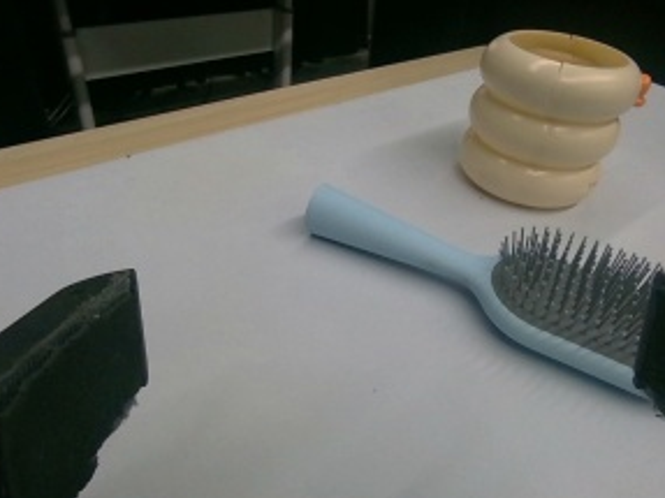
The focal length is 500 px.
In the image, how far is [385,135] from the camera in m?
0.429

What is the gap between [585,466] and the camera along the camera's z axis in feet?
0.662

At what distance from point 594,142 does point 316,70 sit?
7.371ft

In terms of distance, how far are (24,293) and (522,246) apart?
25.3 centimetres

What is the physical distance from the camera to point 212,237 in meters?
0.299

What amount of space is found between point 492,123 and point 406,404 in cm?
20.5

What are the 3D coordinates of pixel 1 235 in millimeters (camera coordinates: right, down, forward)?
(-184, -8, 283)

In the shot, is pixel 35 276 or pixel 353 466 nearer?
pixel 353 466

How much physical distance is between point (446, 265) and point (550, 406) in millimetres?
89

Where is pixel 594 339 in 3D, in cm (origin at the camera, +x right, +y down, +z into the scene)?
(12.2, 4.2, 23.0)

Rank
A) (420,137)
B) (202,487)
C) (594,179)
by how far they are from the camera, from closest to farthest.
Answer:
(202,487) → (594,179) → (420,137)

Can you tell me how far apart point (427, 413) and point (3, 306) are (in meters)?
0.204

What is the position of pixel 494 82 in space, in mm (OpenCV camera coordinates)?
(106, -108, 325)

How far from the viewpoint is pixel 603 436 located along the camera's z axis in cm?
21.4

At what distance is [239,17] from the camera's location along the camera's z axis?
1.762 metres

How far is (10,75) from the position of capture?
1248 millimetres

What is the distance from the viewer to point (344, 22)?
7.583 ft

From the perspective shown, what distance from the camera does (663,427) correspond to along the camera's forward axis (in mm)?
221

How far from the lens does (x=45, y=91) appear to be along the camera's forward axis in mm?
1566

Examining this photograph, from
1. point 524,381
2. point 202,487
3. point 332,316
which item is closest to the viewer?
point 202,487

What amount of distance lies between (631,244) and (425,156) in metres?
0.163

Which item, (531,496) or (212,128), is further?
(212,128)

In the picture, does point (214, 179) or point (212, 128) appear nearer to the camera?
point (214, 179)
